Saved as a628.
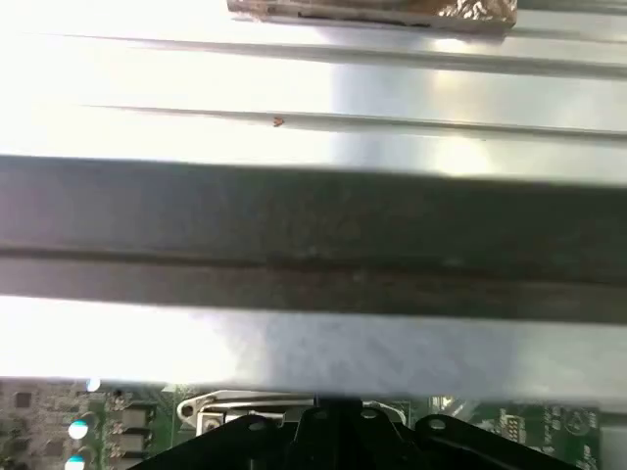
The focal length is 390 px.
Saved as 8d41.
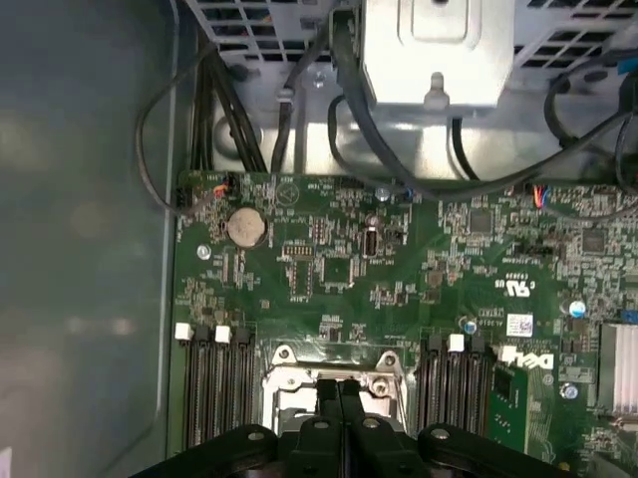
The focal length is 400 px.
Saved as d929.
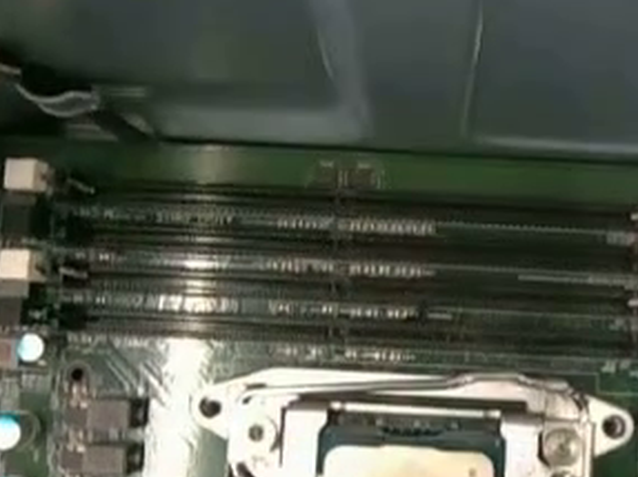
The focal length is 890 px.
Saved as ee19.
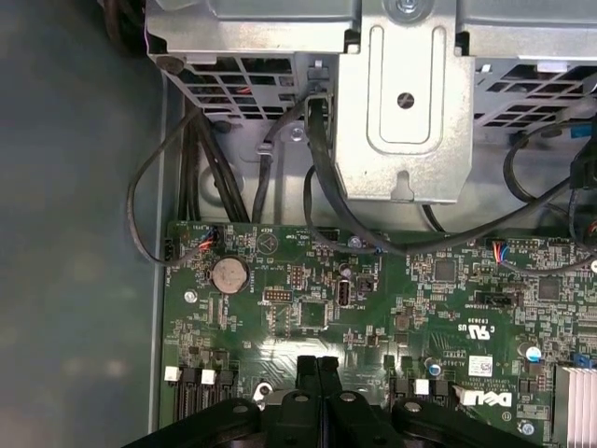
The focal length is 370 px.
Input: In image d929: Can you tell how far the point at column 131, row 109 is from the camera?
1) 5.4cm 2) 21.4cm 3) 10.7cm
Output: 2)
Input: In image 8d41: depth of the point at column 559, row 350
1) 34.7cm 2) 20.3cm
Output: 2)
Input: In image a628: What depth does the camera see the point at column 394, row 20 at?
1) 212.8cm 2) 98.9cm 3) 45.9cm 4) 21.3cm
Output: 4)
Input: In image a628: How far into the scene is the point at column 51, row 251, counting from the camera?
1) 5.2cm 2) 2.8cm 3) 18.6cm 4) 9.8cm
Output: 3)
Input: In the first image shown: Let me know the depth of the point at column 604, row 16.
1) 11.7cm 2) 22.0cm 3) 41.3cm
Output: 2)
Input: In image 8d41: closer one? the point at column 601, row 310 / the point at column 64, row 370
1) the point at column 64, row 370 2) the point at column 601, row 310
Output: 1)
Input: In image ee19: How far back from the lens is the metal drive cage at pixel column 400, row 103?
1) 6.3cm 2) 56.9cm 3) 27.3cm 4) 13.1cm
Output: 4)
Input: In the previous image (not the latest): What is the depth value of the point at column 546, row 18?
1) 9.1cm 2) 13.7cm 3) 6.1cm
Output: 2)
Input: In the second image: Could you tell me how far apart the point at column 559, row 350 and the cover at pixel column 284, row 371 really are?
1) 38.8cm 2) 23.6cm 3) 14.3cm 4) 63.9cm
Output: 3)
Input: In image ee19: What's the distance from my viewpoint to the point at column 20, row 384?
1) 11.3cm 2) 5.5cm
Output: 1)
